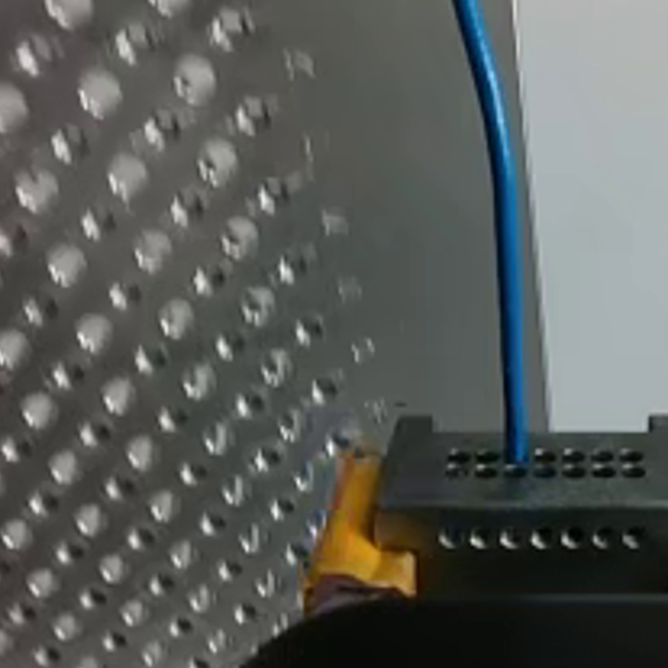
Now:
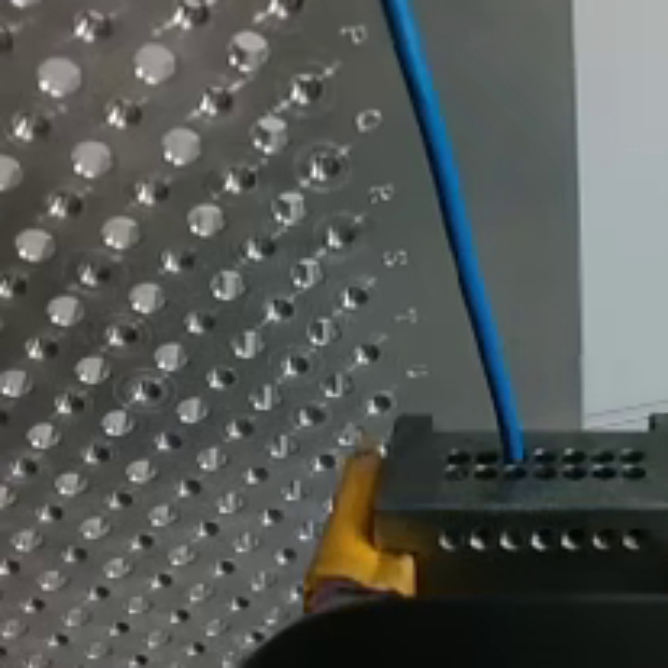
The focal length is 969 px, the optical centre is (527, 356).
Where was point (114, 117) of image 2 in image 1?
[186, 480]
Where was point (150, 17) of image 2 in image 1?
[218, 413]
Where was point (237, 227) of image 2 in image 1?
[278, 547]
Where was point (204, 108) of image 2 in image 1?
[257, 468]
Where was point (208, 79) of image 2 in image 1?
[260, 448]
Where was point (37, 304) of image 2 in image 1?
[114, 615]
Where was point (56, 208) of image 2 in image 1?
[135, 545]
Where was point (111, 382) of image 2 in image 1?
[170, 667]
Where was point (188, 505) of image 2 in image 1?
out of view
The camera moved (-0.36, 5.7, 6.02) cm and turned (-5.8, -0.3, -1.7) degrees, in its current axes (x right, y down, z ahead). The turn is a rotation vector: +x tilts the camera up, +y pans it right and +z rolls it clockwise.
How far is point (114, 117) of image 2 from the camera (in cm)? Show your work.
Match in image 1: (186, 480)
Lens distortion: small
Without the rotation = (186, 480) rotated by (5.8, 0.3, 1.7) degrees = (192, 371)
Parallax in y = 371 - 117 = 254 px
Pixels from centre = 371 - 356 = 15 px
Depth = (focal length · move down - pixels from centre · move ahead) / parallax = (969 · 5.7 - 15 · 6.02) / 254 = (5523.3 - 90.3) / 254 = 5433 / 254 = 21.4 cm
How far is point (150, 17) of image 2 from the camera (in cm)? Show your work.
Match in image 1: (218, 413)
Lens distortion: small
Without the rotation = (218, 413) rotated by (5.8, 0.3, 1.7) degrees = (224, 306)
Parallax in y = 306 - 17 = 289 px
Pixels from centre = 306 - 356 = -50 px
Depth = (focal length · move down - pixels from centre · move ahead) / parallax = (969 · 5.7 - (-50) · 6.02) / 289 = (5523.3 - (-301)) / 289 = 5824.3 / 289 = 20.2 cm
